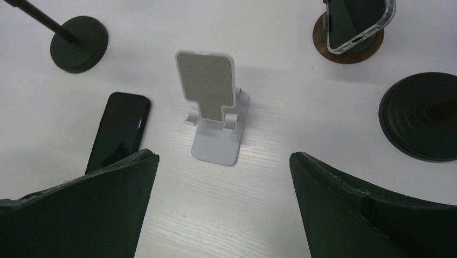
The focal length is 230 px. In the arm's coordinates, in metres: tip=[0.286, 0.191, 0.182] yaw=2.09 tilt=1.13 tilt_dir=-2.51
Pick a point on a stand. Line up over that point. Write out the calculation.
Stand: at (213, 102)
Spot straight below the gripper: (252, 172)
Gap right in the picture ≈ -0.037 m
Gap up in the picture ≈ 0.076 m
Picture right, in the arm's axes = (cos(yaw), sin(yaw)) = (cos(2.09), sin(2.09)) = (-0.496, 0.868)
Picture up, in the arm's axes = (-sin(yaw), cos(yaw)) = (-0.868, -0.496)
Move = gap right × picture right + gap up × picture up = -0.037 × (-0.496, 0.868) + 0.076 × (-0.868, -0.496) = (-0.048, -0.070) m
Goal = tip + move = (0.286, 0.191) + (-0.048, -0.070) = (0.238, 0.121) m
Length of the move = √((-0.048)² + (-0.070)²) = 0.085 m
Lined up before the move (within 0.02 m)? 0.085 ≥ 0.02, so no
